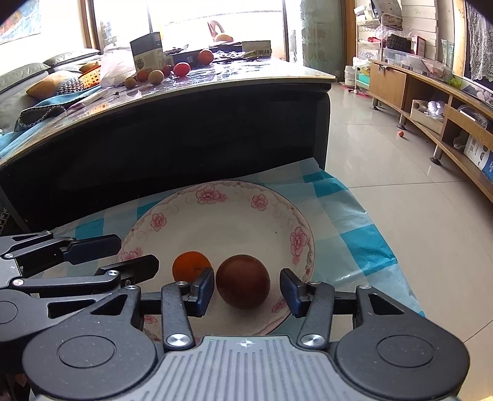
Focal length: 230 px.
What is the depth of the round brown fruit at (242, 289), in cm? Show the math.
Real size ~ 3.4 cm
Endpoints: (242, 254), (242, 309)
Size in pixels = 309 - 254 = 55 px
Distance = focal length * real size / size in pixels = 230 * 3.4 / 55 = 14.2 cm
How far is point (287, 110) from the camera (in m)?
0.237
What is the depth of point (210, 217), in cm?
24.3
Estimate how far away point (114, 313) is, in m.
0.070
